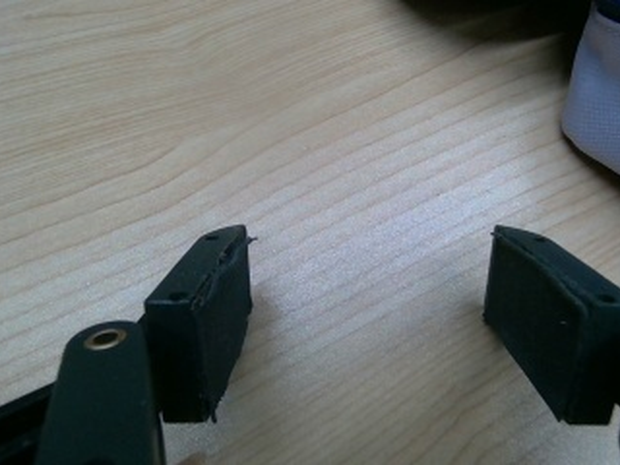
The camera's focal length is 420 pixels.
Between the surface at (562, 159) and the surface at (332, 320), the one that comes first in depth is the surface at (332, 320).
The z-distance from the camera to the surface at (545, 179) is 12.6 cm.
Comparing the surface at (332, 113) with the surface at (580, 225), the nearer to the camera is the surface at (580, 225).
Depth-wise, of the surface at (593, 148) and the surface at (454, 376), the nearer is the surface at (454, 376).
The distance from the surface at (593, 148) to the surface at (332, 320) is 9.4 cm.
